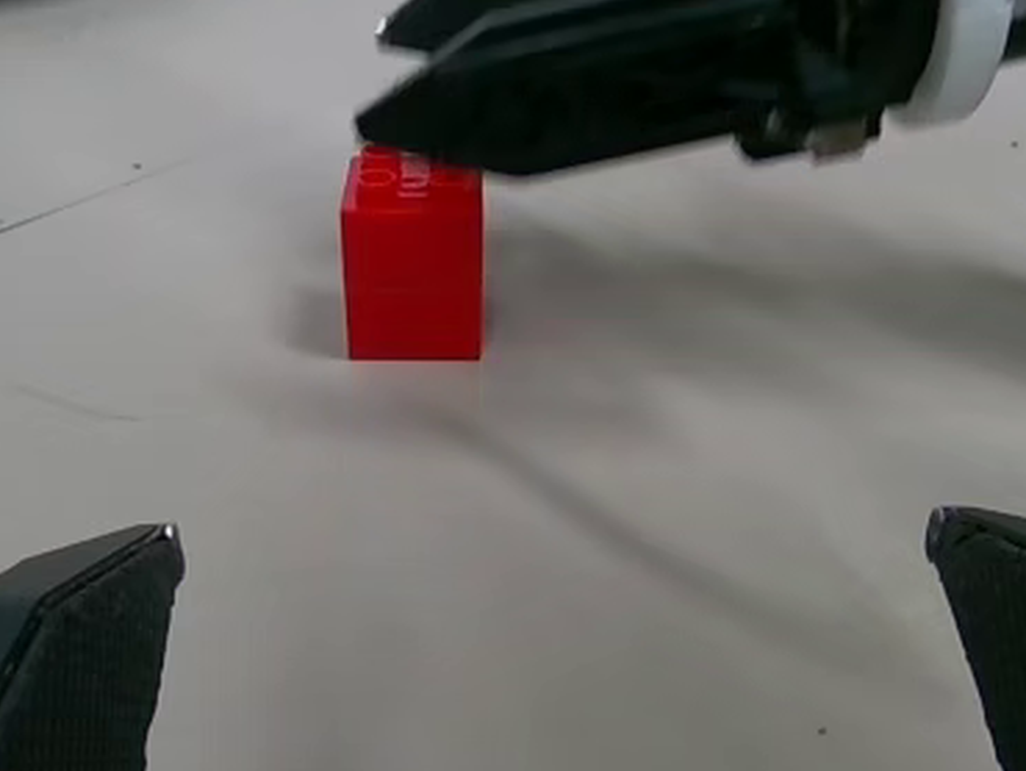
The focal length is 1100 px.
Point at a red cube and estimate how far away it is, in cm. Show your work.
Position in the image: (411, 256)
Edges: (342, 255), (483, 255)
Apparent size = 483 − 342 = 141 px
True size ≈ 3.1 cm
Depth = focal length × true size / apparent size = 1100 × 3.1 / 141 = 24.2 cm
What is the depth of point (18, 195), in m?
0.328
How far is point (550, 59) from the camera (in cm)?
18.3
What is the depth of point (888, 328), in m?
0.274
